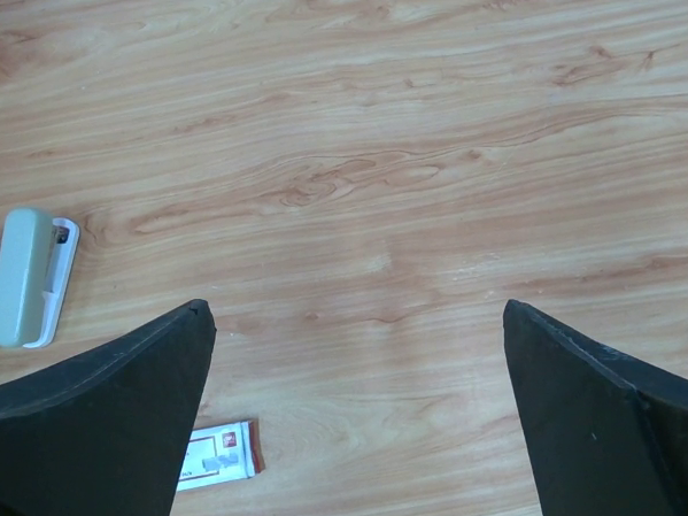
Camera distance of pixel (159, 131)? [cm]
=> 43
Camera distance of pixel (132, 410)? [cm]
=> 10
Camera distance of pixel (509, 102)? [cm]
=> 40
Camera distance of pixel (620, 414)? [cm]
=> 8
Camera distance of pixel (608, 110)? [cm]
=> 39
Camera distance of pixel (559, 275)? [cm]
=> 37
